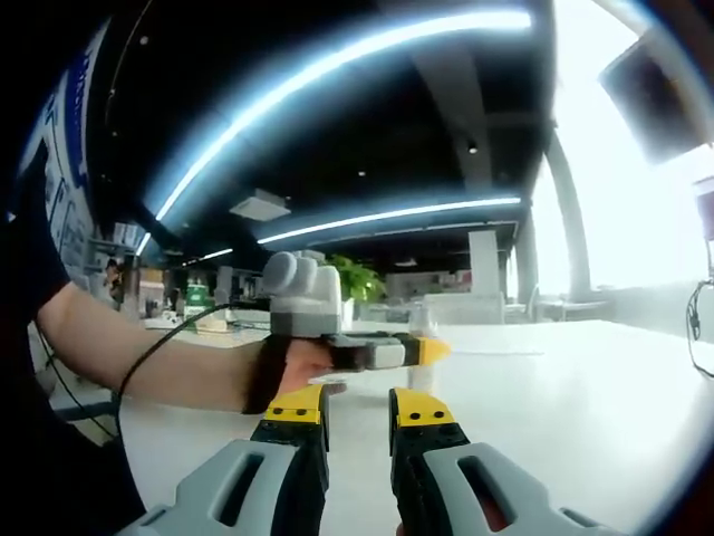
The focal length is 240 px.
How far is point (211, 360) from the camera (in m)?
0.169
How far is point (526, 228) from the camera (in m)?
3.836
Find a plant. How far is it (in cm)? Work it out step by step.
Pixel: (363, 285)
Edges: (348, 258), (367, 301)
Apparent size = sqrt((367 - 348)^2 + (301 - 258)^2) = 47 px
Actual size: about 19.8 cm
Distance = focal length * actual size / apparent size = 240 * 19.8 / 47 = 101.1 cm
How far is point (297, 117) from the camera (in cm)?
206.9
